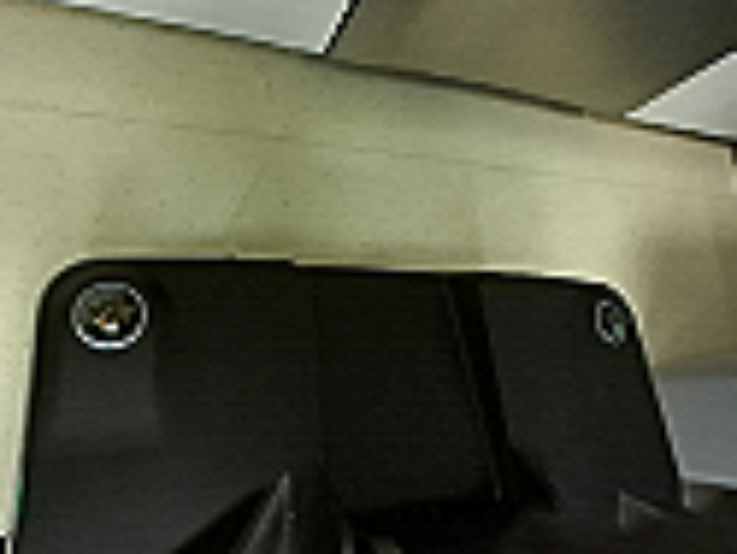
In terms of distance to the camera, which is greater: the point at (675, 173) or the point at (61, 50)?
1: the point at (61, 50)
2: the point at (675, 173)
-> 2
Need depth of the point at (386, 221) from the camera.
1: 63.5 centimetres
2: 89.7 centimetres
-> 2
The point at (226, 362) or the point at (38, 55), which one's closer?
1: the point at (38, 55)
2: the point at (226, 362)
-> 2
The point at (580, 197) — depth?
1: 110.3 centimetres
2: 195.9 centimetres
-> 1
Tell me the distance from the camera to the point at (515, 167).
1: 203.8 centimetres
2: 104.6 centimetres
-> 2
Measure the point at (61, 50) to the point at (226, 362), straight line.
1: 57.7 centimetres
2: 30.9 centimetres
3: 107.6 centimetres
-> 1
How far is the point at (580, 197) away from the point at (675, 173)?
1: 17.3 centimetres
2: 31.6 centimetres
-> 2
